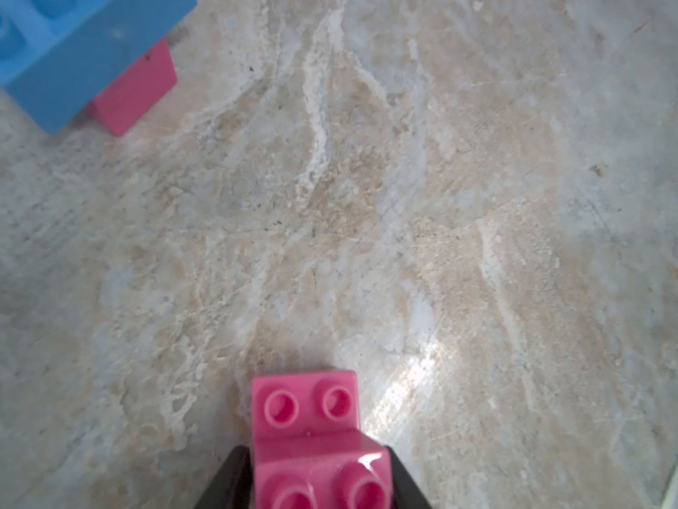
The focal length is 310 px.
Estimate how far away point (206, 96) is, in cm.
12.4
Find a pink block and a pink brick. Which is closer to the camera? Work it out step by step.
Pink block: at (143, 84), depth ≈ 11.0 cm
Pink brick: at (321, 476), depth ≈ 6.7 cm
Depths: 6.7 < 11.0
Answer: pink brick
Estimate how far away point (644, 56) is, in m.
0.185
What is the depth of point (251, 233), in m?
0.117
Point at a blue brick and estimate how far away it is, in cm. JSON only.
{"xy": [53, 45], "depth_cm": 7.7}
